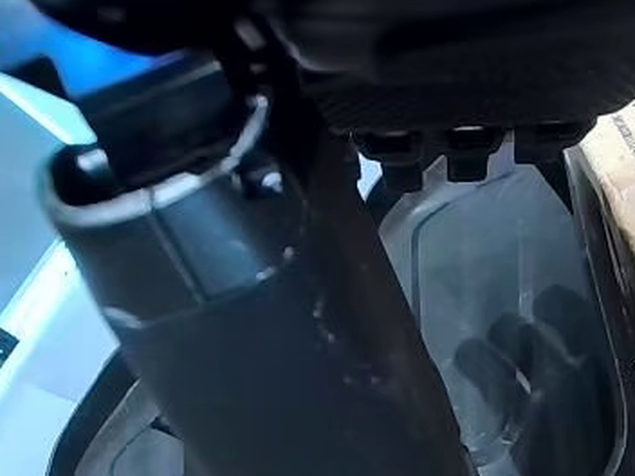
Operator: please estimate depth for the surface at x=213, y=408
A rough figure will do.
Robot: 6 cm.
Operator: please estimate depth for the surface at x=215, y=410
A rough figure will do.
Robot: 6 cm.
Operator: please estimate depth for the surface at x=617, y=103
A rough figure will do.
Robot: 6 cm.
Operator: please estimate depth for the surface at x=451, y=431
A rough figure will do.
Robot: 7 cm.
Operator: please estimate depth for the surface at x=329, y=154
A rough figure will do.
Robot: 6 cm.
